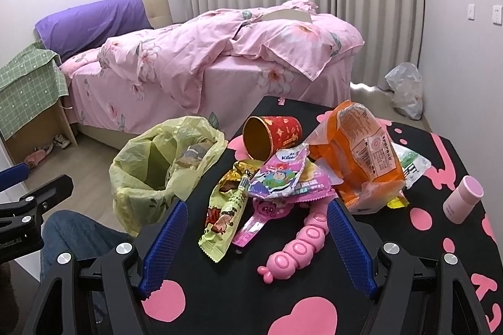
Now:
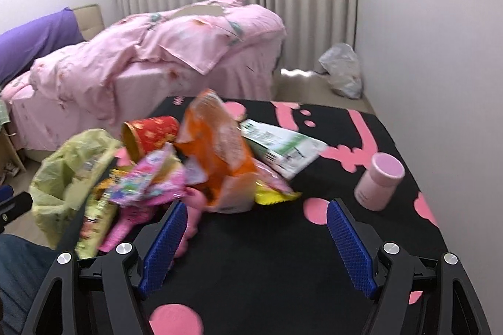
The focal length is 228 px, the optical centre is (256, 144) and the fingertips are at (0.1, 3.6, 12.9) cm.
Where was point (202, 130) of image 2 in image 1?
[335, 136]
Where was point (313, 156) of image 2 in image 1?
[423, 172]
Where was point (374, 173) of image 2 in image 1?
[464, 192]
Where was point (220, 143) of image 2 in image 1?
[364, 151]
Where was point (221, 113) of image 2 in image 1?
[372, 124]
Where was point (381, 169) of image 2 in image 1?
[470, 189]
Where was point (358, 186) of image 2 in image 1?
[447, 202]
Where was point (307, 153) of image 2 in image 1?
[419, 169]
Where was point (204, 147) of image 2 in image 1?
[337, 152]
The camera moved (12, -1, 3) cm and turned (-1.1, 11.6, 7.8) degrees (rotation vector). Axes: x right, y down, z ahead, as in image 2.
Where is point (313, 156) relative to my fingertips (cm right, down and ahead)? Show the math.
Same point in image 1: (423, 172)
Lens distortion: too large to triangulate
Depth by eye ≈ 28.9 cm
Right of the camera ≈ 7.4 cm
Down from the camera ≈ 1.6 cm
From the fingertips = (right, down, depth) - fingertips = (7.4, 1.6, 28.9) - (0.1, 3.6, 12.9) = (7.3, -2.0, 16.0) cm
Would the fingertips close on that exact spot? no
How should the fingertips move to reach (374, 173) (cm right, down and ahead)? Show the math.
Same point in image 1: (464, 192)
Lens distortion: too large to triangulate
Depth by eye ≈ 26.1 cm
Right of the camera ≈ 15.0 cm
Down from the camera ≈ 3.7 cm
From the fingertips = (right, down, depth) - fingertips = (15.0, 3.7, 26.1) - (0.1, 3.6, 12.9) = (14.9, 0.1, 13.2) cm
Would the fingertips close on that exact spot? no
